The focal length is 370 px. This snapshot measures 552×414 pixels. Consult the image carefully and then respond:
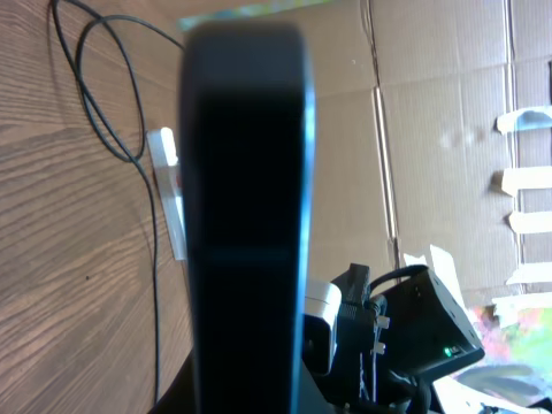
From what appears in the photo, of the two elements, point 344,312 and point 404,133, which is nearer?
point 344,312

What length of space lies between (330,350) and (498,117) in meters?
0.964

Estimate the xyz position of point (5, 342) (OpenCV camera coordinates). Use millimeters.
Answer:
(-177, 89, 231)

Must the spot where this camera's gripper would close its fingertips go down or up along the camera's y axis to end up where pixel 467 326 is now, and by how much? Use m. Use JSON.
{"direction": "down", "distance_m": 0.043}

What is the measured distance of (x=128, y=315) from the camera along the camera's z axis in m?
0.403

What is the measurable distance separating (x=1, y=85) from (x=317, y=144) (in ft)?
2.492

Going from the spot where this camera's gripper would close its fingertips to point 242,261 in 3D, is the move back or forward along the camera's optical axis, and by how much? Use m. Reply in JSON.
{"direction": "back", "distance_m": 0.046}

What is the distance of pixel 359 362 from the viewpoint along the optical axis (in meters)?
0.188

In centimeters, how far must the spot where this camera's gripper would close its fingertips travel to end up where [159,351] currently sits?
42.7

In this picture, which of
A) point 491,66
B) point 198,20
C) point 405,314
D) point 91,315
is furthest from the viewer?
point 491,66

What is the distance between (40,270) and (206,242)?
288mm

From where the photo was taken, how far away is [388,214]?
0.988m

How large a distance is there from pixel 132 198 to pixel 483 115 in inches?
33.92

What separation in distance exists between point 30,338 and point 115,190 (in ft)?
0.657

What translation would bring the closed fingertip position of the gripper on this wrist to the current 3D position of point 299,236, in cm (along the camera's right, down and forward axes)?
(1.1, -3.0, -4.6)

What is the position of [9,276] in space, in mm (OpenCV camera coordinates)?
(-184, 48, 243)

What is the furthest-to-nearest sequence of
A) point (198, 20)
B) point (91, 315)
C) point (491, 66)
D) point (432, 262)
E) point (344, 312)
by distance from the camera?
point (432, 262), point (491, 66), point (198, 20), point (91, 315), point (344, 312)

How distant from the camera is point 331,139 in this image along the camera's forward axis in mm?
951

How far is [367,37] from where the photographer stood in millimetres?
904

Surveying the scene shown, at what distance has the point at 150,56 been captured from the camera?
60.9cm

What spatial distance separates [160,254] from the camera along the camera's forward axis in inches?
20.53

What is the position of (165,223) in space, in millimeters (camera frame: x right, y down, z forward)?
(-170, 26, 561)

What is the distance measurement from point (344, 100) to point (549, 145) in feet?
1.675

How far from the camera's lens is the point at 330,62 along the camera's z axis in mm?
915

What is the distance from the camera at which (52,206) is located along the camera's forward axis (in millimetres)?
300

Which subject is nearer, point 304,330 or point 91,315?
point 304,330

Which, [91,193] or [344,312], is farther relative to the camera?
[91,193]
